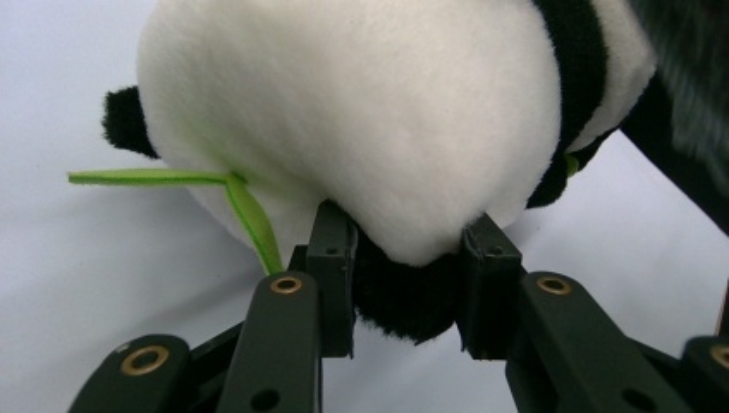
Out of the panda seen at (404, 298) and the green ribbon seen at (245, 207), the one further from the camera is the green ribbon.
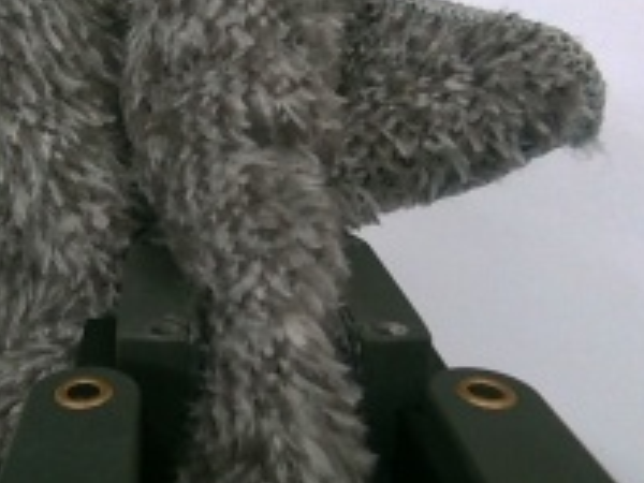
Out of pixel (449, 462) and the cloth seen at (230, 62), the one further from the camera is the cloth seen at (230, 62).
